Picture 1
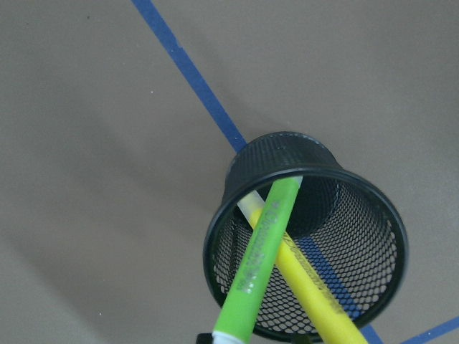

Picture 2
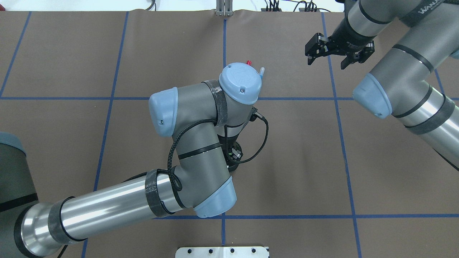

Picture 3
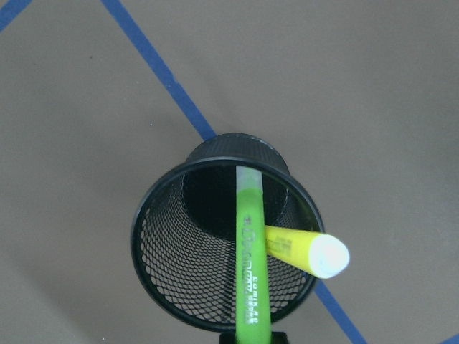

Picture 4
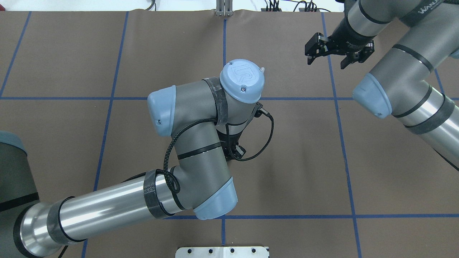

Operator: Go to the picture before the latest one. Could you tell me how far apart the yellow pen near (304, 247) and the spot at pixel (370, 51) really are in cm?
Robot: 15.8 centimeters
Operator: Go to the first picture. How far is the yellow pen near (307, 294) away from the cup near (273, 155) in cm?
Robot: 7.1 centimeters
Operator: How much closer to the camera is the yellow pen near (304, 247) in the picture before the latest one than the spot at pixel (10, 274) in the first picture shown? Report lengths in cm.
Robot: 15.4 centimeters
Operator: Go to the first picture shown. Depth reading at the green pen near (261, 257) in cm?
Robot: 14.5 centimeters
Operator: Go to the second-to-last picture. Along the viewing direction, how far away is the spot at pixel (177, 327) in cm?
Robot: 28.1 centimeters
